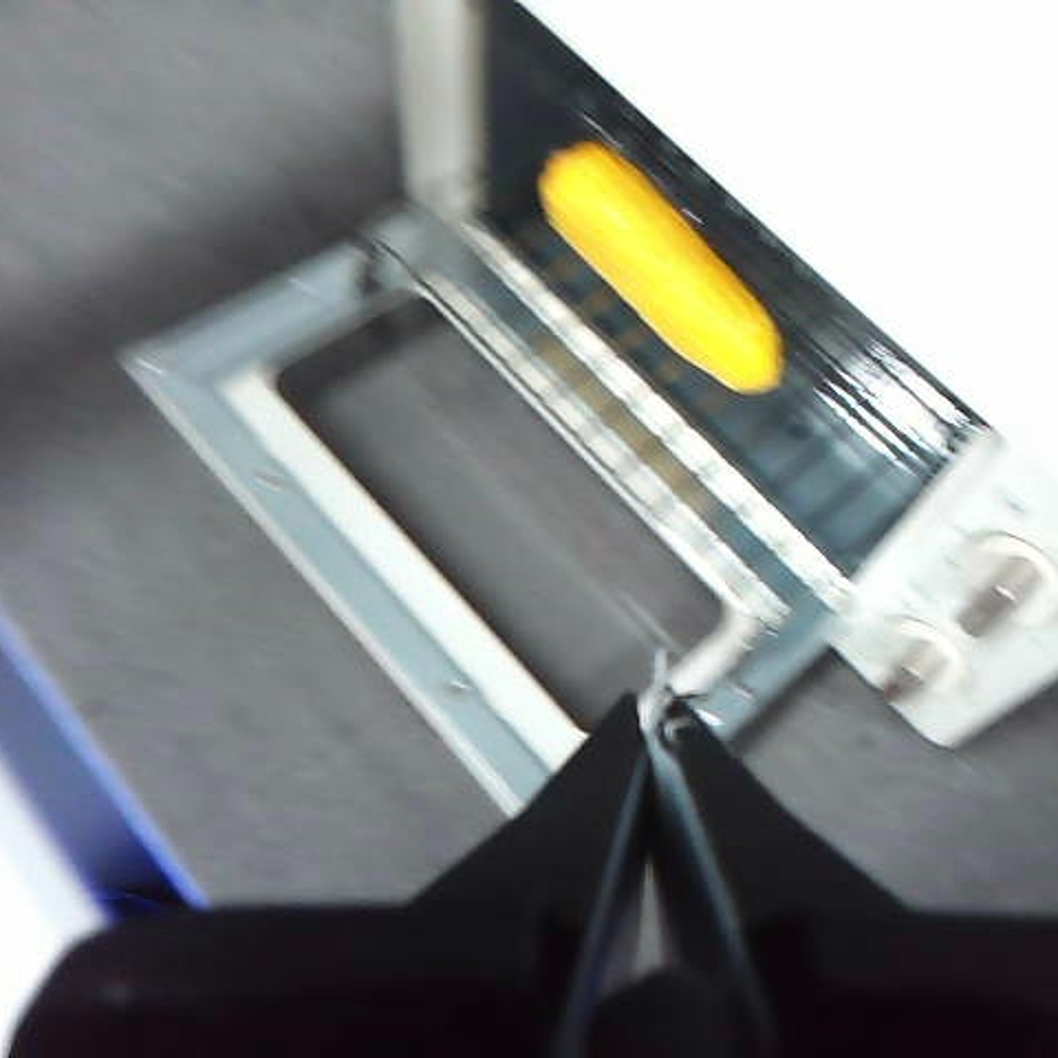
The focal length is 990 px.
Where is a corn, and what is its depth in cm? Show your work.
Pixel: (605, 208)
Edges: (554, 155), (777, 384)
Size in the image = sqrt((777 - 554)**2 + (384 - 155)**2) = 320 px
Physical size ~ 14.3 cm
Depth = focal length * physical size / size in the image = 990 * 14.3 / 320 = 44.2 cm
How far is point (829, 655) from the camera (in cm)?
47.5
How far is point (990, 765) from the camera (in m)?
0.462
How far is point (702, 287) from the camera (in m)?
0.418
